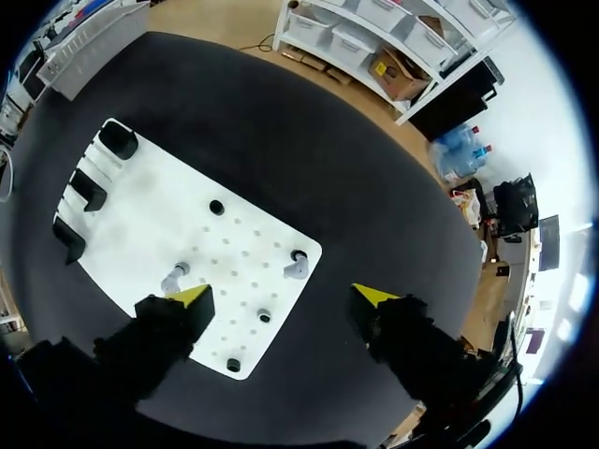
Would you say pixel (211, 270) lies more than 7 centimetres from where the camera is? Yes.
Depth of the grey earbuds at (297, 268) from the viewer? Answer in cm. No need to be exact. 14
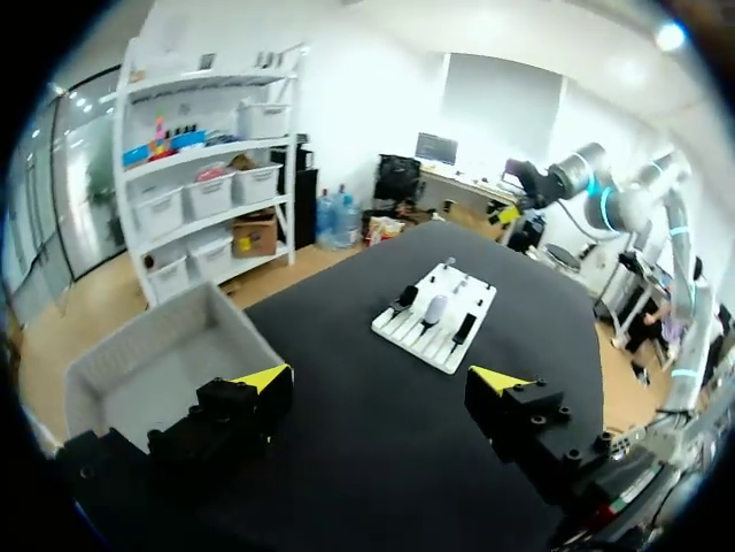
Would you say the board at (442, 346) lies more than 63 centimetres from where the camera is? No.
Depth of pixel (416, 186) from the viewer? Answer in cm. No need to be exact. 225
